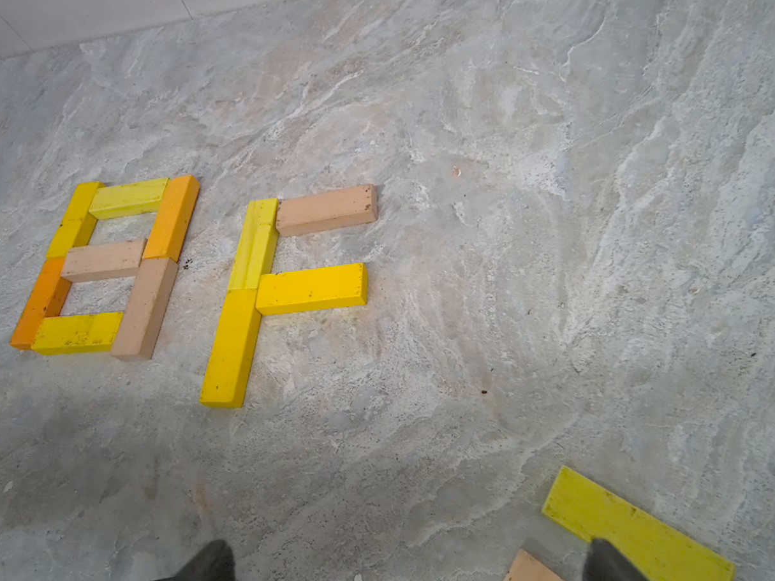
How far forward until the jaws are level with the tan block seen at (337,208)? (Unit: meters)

0.309 m

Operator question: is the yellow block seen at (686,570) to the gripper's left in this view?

no

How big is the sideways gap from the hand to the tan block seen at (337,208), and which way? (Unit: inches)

2.3 in left

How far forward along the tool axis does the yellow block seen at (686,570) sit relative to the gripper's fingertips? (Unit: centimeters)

7.9 cm

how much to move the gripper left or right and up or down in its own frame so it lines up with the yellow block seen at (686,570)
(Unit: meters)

0.144 m right; 0.118 m down

